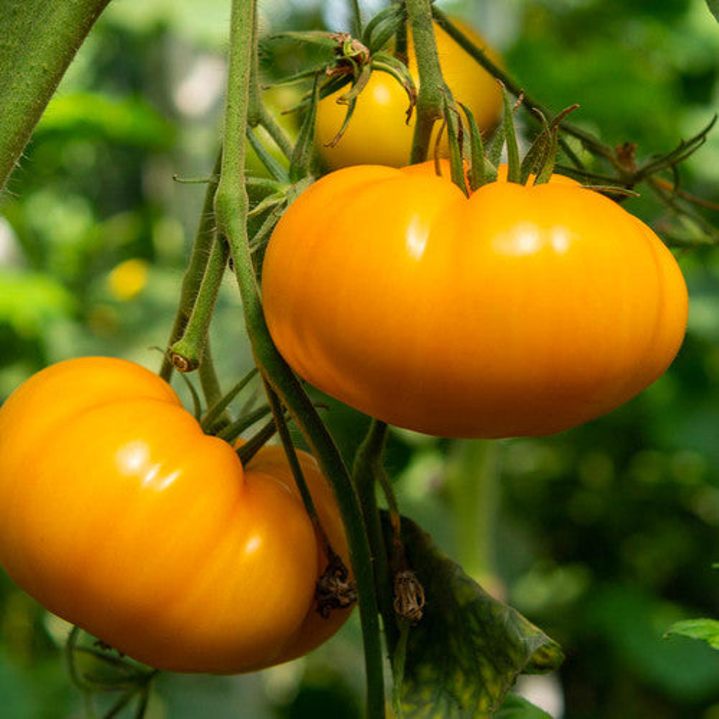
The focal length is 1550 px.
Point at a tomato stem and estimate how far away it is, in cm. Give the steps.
Pixel: (194, 269)
Edges: (166, 378), (220, 154)
Size in the image = √((220 − 166)² + (378 − 154)²) = 230 px
Actual size ≈ 6.2 cm
Distance from the camera = focal length × actual size ÷ size in the image = 1550 × 6.2 ÷ 230 = 41.8 cm
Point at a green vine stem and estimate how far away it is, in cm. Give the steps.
Pixel: (373, 518)
Edges: (373, 420), (390, 644)
Size in the image = √((390 − 373)² + (644 − 420)²) = 225 px
Actual size ≈ 5.8 cm
Distance from the camera = focal length × actual size ÷ size in the image = 1550 × 5.8 ÷ 225 = 40.0 cm
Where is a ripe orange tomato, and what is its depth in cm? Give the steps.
Pixel: (470, 301)
Edges: (263, 278), (683, 324)
Size in the image = √((683 − 263)² + (324 − 278)²) = 423 px
Actual size ≈ 9.2 cm
Distance from the camera = focal length × actual size ÷ size in the image = 1550 × 9.2 ÷ 423 = 33.7 cm
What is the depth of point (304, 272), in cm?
34.0
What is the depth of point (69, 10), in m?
0.382
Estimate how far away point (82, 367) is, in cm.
40.2
